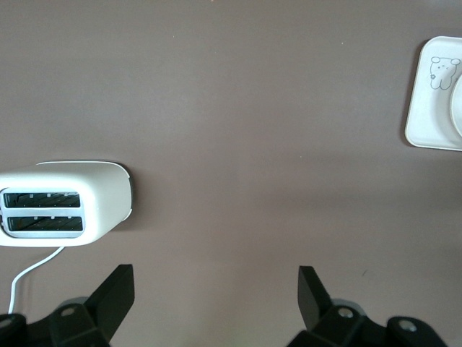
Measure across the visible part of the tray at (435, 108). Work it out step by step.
Real size ≈ 22.2 cm
Opposite edges: (433, 38), (433, 147)
Size in the image = 147 - 38 = 109 px
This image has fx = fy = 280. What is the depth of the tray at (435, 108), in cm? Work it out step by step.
Depth = focal length * real size / size in the image = 280 * 22.2 / 109 = 57.0 cm
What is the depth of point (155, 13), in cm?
55.8
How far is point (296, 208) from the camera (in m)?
0.630
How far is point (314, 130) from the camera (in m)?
0.599
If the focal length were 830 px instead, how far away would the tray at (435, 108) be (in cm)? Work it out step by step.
Depth = focal length * real size / size in the image = 830 * 22.2 / 109 = 169.0 cm
